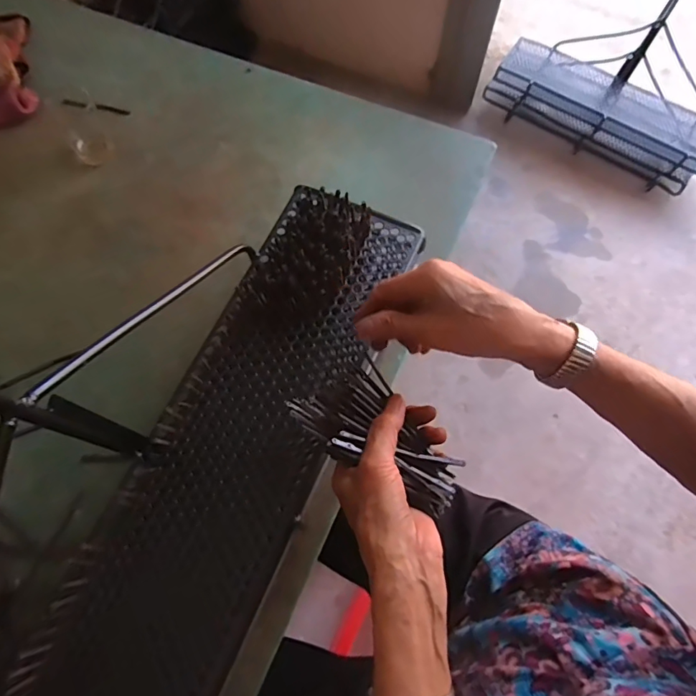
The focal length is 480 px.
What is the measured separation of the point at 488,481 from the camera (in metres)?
1.074

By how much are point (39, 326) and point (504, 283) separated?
1008 mm

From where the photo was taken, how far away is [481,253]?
1.199m

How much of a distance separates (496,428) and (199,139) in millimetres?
857

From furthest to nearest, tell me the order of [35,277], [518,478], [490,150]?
[518,478]
[490,150]
[35,277]

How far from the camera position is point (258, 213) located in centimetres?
60.2

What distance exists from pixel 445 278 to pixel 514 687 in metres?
0.305

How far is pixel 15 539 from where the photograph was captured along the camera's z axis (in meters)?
0.462

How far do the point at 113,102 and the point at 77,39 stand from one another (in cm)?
15.8

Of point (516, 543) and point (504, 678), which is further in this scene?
point (516, 543)

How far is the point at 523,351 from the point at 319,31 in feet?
4.973

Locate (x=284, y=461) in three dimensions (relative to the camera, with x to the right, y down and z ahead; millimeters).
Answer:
(-55, 97, 412)

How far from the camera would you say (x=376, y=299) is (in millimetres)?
378

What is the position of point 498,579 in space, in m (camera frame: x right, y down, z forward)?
(0.145, 0.223, 0.462)

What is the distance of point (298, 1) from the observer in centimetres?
142.4

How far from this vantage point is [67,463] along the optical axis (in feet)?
1.622

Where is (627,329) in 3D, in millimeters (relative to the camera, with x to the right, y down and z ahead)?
(711, -47, 1220)

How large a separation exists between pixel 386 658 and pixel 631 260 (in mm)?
1394

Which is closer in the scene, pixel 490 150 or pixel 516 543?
pixel 516 543

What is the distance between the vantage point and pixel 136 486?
38.9 centimetres

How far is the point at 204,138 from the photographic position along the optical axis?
0.642 meters

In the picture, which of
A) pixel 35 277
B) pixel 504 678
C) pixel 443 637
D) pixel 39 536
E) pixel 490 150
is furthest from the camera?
pixel 490 150

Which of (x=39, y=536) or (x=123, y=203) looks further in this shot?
(x=123, y=203)
